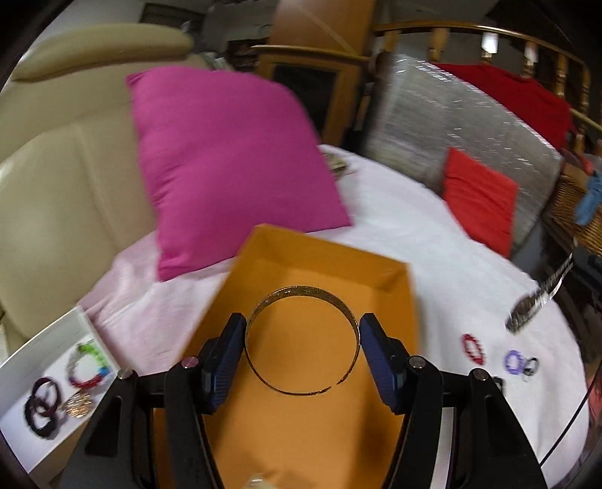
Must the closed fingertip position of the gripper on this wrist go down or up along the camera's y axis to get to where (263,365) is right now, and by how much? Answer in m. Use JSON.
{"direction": "down", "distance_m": 0.071}

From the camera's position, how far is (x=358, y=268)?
0.293m

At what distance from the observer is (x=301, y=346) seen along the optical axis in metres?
0.232

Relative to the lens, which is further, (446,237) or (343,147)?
(343,147)

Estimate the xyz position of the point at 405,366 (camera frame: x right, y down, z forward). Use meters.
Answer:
(0.039, 0.041, 0.073)

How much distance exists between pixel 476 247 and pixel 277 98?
0.687 meters

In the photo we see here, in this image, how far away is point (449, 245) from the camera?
1.664 feet

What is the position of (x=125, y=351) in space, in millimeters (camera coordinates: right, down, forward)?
(-196, 104, 187)

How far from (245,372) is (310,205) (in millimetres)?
276

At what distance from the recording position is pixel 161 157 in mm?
231

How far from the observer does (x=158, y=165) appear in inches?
9.16

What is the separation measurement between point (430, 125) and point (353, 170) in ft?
1.925

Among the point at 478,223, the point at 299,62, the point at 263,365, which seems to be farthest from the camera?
the point at 478,223

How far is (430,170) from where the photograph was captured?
35.08 inches

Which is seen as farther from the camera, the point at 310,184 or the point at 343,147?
the point at 343,147

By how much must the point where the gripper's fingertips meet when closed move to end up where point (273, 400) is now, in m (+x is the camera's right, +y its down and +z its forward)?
(-0.025, 0.097, 0.053)

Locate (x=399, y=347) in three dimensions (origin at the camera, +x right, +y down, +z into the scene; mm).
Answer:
(41, 37, 85)

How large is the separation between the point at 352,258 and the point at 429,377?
22.7 cm

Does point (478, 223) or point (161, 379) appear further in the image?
point (478, 223)

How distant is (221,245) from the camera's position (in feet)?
0.925

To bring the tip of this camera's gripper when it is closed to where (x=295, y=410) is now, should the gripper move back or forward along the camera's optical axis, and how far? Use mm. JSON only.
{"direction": "forward", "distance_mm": 49}

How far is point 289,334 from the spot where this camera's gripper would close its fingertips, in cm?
12.1

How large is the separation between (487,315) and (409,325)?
27.0 centimetres

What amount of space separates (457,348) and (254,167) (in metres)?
0.383

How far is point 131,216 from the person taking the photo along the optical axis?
26.4 centimetres

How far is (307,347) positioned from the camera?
0.763 ft

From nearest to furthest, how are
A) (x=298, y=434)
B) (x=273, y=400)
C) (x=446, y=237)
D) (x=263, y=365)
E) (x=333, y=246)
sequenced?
(x=298, y=434), (x=273, y=400), (x=263, y=365), (x=333, y=246), (x=446, y=237)
